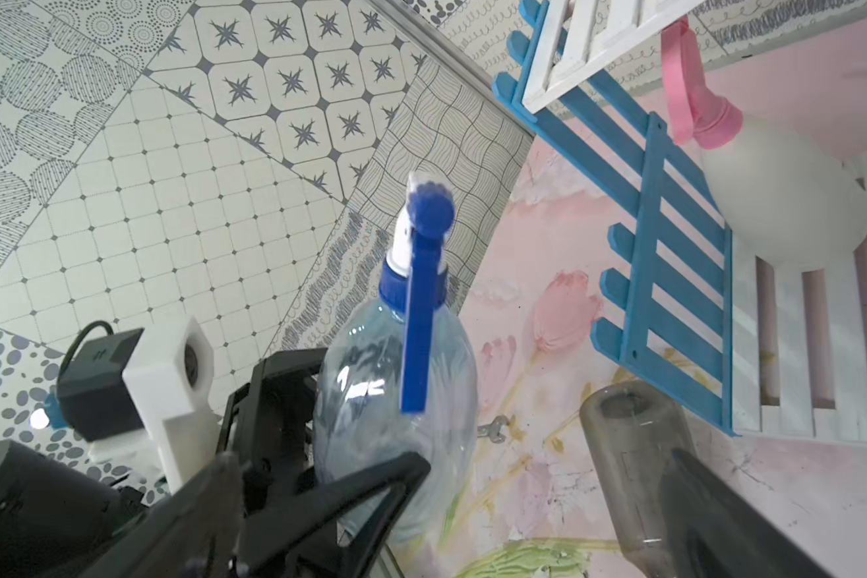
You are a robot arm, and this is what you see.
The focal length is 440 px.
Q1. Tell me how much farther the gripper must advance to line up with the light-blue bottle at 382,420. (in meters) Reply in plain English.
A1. Projected onto the approach axis, the distance from the fingertips to the light-blue bottle at 382,420 comes to 0.078 m.

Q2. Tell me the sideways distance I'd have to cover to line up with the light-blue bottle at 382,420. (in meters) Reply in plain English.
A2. To line the gripper up with the light-blue bottle at 382,420, it needs to move 0.029 m to the left.

